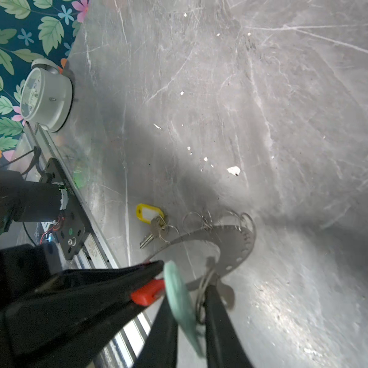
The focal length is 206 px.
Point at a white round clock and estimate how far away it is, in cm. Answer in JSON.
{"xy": [45, 95], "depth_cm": 38.9}
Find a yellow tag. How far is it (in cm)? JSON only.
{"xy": [149, 212], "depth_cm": 26.1}
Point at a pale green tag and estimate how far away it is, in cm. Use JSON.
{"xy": [180, 296], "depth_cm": 7.8}
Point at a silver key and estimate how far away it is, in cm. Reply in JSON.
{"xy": [155, 231], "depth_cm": 25.4}
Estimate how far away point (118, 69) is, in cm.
34.5
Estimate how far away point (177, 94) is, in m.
0.264
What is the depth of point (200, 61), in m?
0.249
